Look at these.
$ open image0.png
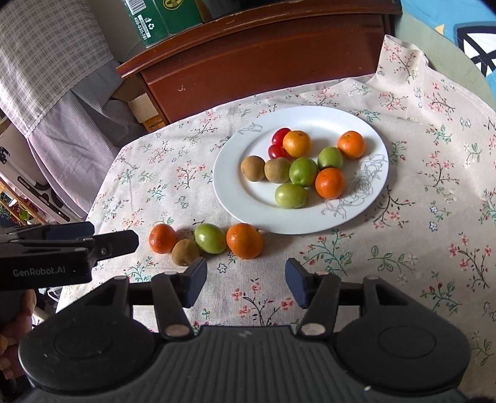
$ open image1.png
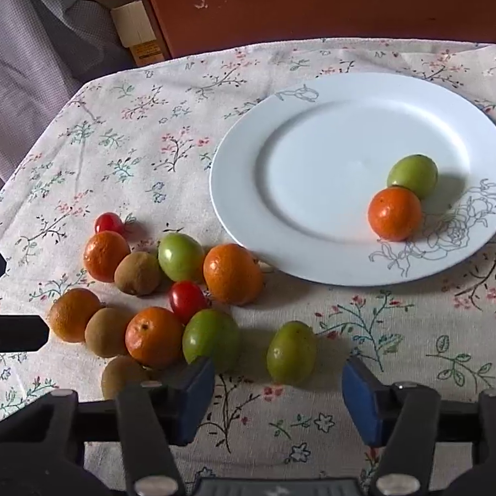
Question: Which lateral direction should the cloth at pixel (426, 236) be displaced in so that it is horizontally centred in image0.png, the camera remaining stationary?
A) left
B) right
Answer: A) left

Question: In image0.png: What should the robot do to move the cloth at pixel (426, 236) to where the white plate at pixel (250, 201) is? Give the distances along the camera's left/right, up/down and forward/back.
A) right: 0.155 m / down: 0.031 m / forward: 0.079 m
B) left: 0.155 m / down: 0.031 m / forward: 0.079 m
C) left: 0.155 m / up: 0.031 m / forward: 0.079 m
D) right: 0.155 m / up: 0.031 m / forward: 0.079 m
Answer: C) left: 0.155 m / up: 0.031 m / forward: 0.079 m

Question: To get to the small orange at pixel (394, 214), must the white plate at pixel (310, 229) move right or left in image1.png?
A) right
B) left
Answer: A) right

